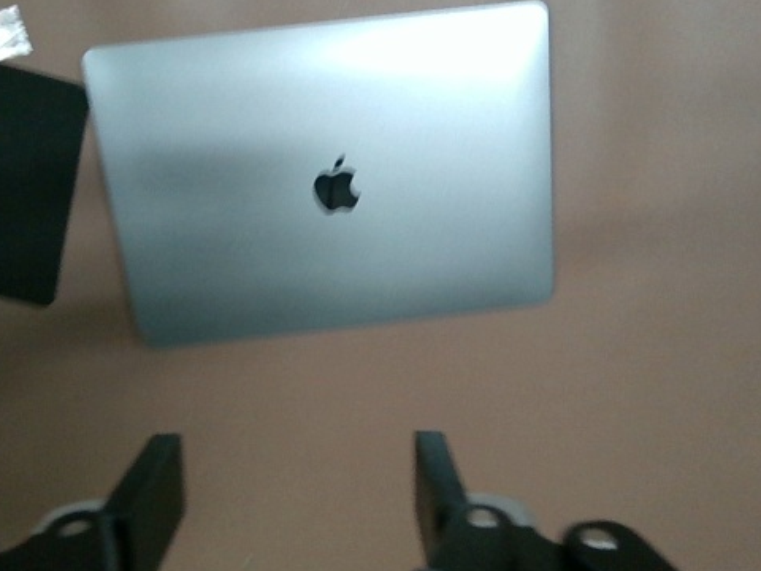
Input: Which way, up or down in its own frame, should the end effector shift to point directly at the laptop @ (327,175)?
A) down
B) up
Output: B
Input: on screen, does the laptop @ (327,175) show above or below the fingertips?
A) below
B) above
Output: B
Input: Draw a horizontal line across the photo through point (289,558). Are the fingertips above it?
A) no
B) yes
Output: B
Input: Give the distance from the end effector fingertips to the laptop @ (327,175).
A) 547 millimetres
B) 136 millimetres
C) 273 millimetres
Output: C
